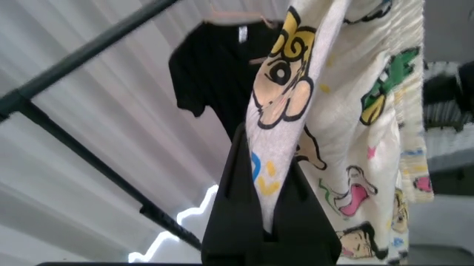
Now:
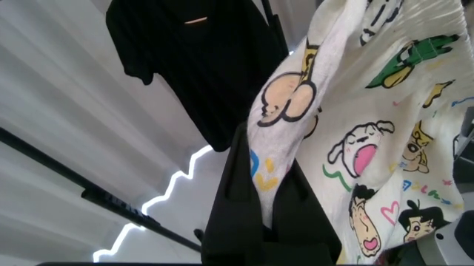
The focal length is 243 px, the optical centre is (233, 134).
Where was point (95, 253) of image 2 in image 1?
[130, 255]
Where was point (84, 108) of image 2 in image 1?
[139, 122]
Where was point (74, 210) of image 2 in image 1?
[119, 214]
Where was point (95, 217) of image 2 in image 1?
[136, 222]
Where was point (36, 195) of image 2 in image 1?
[90, 197]
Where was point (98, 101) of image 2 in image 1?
[151, 117]
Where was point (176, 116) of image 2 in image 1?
[218, 134]
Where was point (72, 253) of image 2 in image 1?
[112, 253]
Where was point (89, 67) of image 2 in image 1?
[148, 87]
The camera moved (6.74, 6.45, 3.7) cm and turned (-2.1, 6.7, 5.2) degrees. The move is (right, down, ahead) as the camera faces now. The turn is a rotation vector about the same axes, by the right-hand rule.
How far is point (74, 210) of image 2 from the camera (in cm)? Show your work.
In image 1: (119, 214)
Lens distortion: small
With the camera's turn undone = (119, 214) rotated by (2.1, -6.7, -5.2) degrees = (92, 221)
Disparity in x = 92 - 74 = 18 px
Pixels from centre = 92 - 233 = -141 px
Depth = (focal length * move right - pixels from centre * move ahead) / disparity = (243 * 6.74 - (-141) * 3.7) / 18 = (1637.82 - (-521.7)) / 18 = 2159.52 / 18 = 120.0 cm
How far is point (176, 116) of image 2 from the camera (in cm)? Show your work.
In image 1: (218, 134)
Lens distortion: small
With the camera's turn undone = (218, 134) rotated by (2.1, -6.7, -5.2) degrees = (189, 128)
Disparity in x = 189 - 176 = 13 px
Pixels from centre = 189 - 233 = -44 px
Depth = (focal length * move right - pixels from centre * move ahead) / disparity = (243 * 6.74 - (-44) * 3.7) / 13 = (1637.82 - (-162.8)) / 13 = 1800.62 / 13 = 138.5 cm
